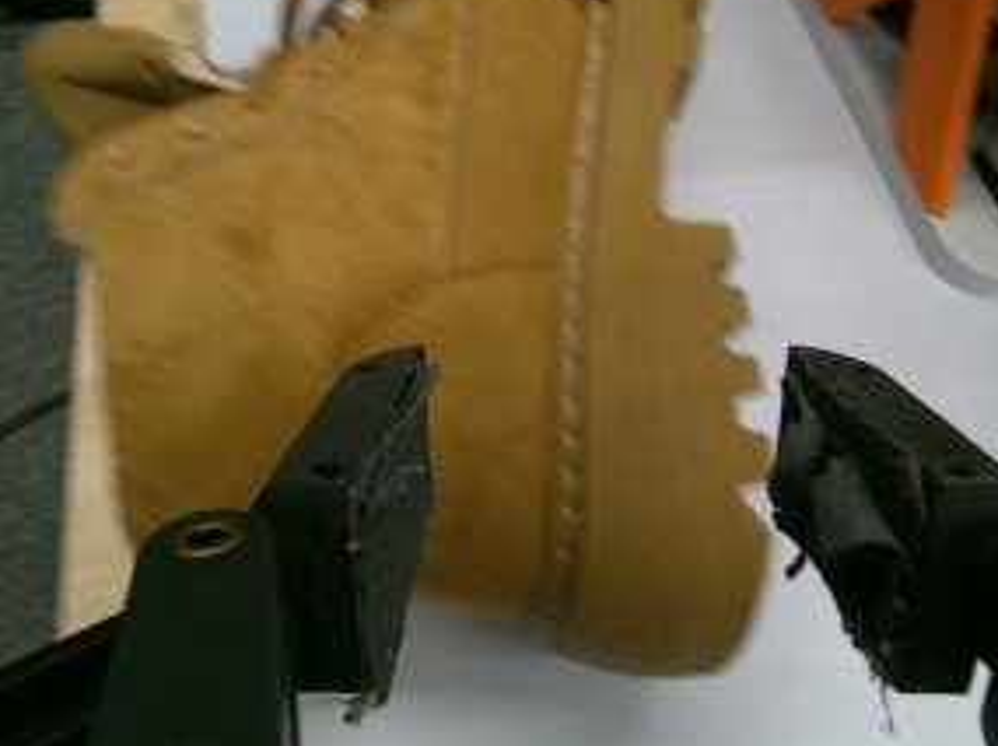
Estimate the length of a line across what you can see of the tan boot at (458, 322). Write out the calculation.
Real span ≈ 13.3 cm
Opposite edges: (108, 367), (726, 288)
Span in the image = sqrt((726 - 108)^2 + (367 - 288)^2) = 623 px
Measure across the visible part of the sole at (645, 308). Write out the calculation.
Real span ≈ 4.1 cm
Opposite edges: (566, 304), (745, 315)
Span in the image = sqrt((745 - 566)^2 + (315 - 304)^2) = 179 px
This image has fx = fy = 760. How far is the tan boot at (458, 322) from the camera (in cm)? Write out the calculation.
Distance = focal length * real span / span in the image = 760 * 13.3 / 623 = 16.2 cm
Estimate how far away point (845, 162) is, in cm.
31.5
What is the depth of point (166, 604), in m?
0.061
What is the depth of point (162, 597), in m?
0.061
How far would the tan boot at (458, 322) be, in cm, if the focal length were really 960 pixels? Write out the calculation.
Distance = focal length * real span / span in the image = 960 * 13.3 / 623 = 20.5 cm
